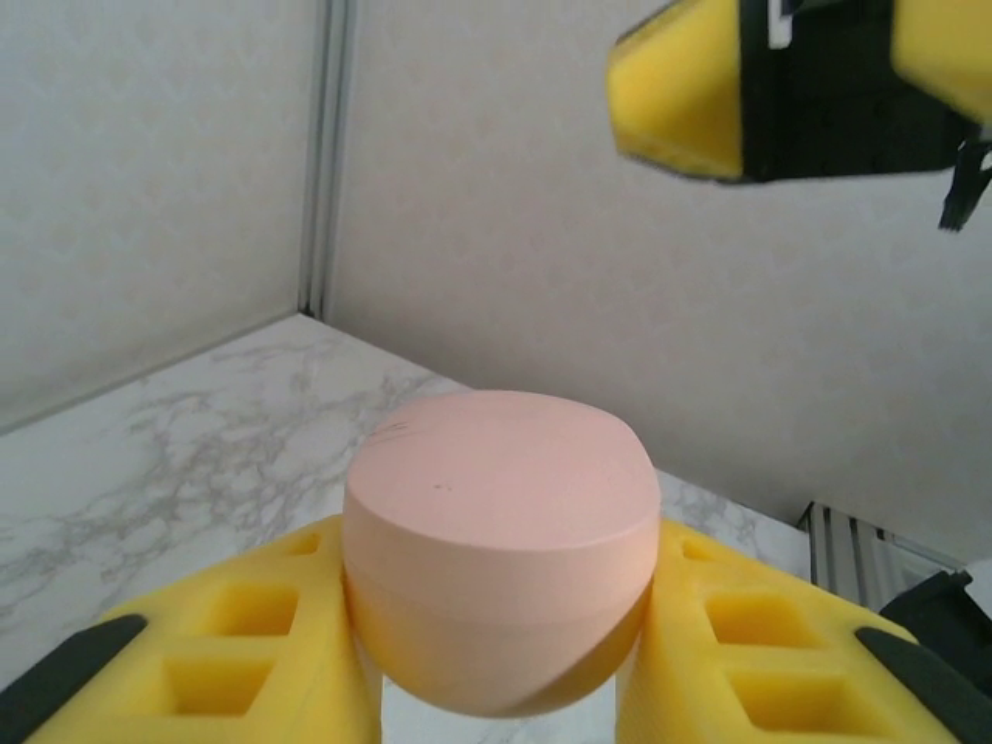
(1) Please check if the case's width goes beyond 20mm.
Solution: Yes.
